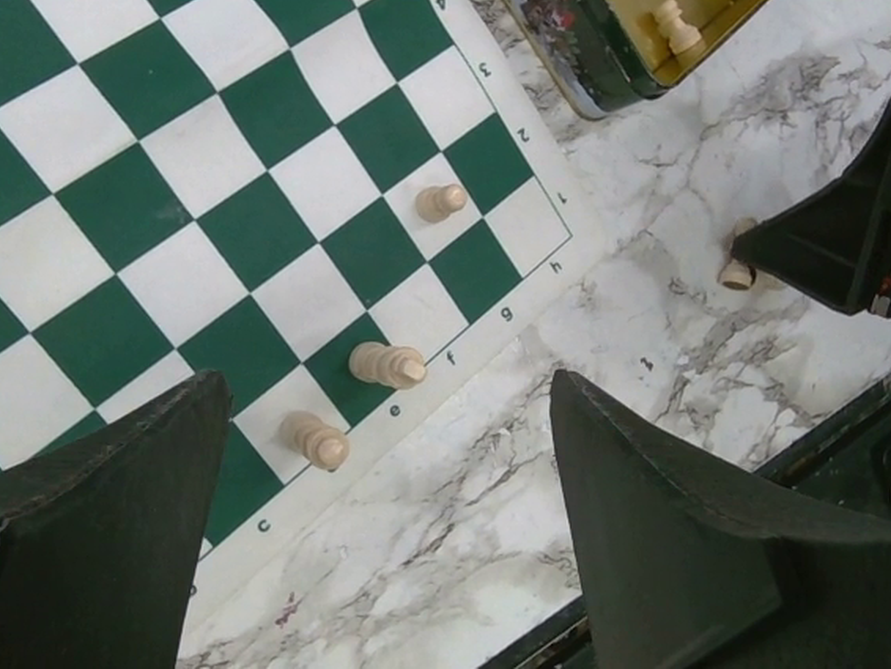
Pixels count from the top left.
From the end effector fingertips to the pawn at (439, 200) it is 16.4 centimetres.
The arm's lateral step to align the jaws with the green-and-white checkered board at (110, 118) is 11.2 centimetres to the left.
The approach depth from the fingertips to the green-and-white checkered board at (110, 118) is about 14.2 centimetres.
